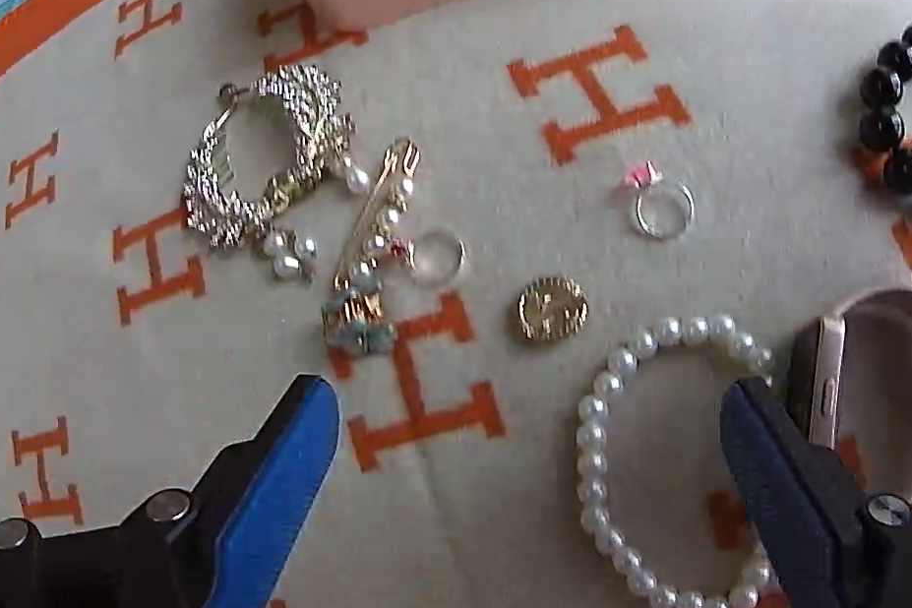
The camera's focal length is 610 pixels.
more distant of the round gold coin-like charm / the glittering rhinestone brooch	glittering rhinestone brooch
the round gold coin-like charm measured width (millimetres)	23
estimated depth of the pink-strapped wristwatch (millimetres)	143
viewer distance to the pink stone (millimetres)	175
